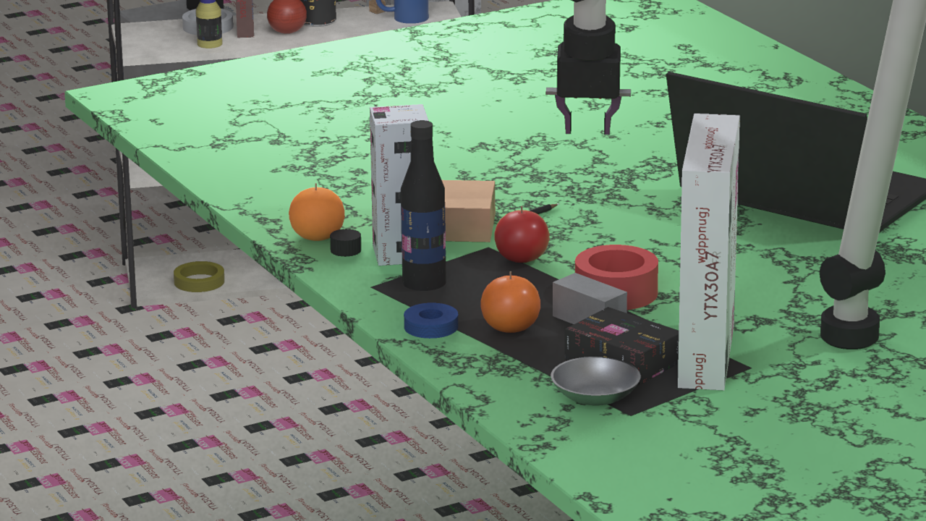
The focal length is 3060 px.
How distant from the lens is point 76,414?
5.63 metres

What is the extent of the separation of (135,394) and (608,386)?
2001 mm

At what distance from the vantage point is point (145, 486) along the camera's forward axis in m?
5.37

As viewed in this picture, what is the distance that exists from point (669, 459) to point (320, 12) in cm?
249.1

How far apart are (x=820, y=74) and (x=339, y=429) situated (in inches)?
46.64

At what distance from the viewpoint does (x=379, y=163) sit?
164.63 inches

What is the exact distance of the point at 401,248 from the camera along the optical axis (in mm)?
4236

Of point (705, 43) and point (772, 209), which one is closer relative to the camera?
point (772, 209)

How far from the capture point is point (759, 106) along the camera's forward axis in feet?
14.11

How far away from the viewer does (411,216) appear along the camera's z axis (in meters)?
4.12

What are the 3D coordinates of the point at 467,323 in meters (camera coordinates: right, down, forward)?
(0.006, 0.084, 4.061)

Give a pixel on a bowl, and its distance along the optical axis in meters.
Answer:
[595, 380], 3.884 meters

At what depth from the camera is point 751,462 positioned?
3687 mm

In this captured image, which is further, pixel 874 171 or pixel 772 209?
pixel 772 209

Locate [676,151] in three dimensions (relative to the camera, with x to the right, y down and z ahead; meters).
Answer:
(0.310, -0.158, 4.442)

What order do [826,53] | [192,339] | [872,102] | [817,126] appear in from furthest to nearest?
[192,339]
[826,53]
[817,126]
[872,102]

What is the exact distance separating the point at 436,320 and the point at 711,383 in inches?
15.44

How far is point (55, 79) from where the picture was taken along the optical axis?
7.29 metres
